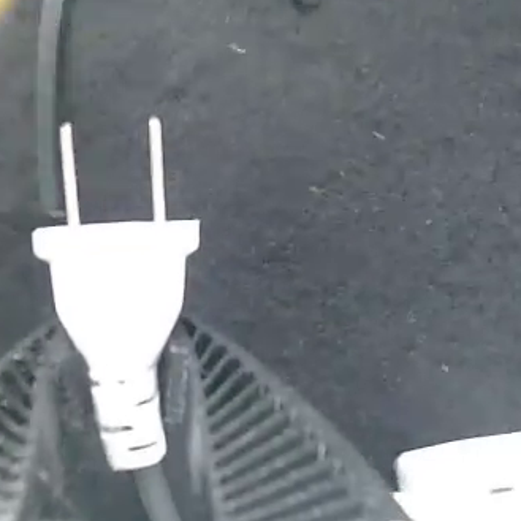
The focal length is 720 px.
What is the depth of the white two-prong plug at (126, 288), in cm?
12.1
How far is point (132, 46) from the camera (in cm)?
19.7
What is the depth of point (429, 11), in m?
0.199
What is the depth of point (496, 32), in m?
0.198
